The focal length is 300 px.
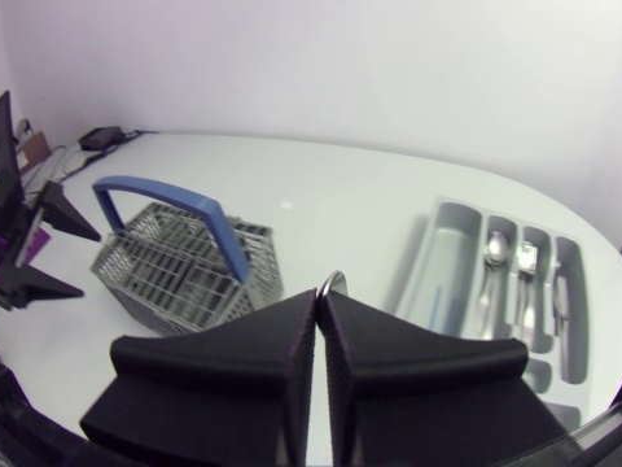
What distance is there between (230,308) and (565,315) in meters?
0.462

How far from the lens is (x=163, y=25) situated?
64.8cm

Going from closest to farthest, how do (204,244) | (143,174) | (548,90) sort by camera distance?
(204,244), (548,90), (143,174)

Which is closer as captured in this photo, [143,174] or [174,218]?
[174,218]

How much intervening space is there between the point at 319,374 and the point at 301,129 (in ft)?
2.054

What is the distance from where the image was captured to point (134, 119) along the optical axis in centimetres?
96.2

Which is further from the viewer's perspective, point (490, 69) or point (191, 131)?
point (191, 131)

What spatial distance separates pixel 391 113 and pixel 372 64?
12.7 cm

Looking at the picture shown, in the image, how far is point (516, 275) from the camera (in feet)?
1.174

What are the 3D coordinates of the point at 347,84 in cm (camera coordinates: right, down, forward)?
(8.5, -34.8, 62.7)

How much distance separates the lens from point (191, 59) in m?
0.708

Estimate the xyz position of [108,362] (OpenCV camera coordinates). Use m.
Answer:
(-0.305, 0.197, 0.334)

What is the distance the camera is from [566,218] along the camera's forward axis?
0.461 m

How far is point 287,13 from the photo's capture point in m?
0.546

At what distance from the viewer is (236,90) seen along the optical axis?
0.736 m

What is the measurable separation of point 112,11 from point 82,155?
2.018 feet

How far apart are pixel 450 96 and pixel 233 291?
23.28 inches

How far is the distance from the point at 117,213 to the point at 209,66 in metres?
0.579

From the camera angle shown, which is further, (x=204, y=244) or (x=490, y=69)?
(x=490, y=69)

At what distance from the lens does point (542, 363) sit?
243 mm

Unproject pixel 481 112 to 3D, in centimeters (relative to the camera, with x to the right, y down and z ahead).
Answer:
(38.3, -27.0, 54.3)

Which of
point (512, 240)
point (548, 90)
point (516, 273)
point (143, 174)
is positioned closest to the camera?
point (516, 273)

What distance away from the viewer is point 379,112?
2.119 feet
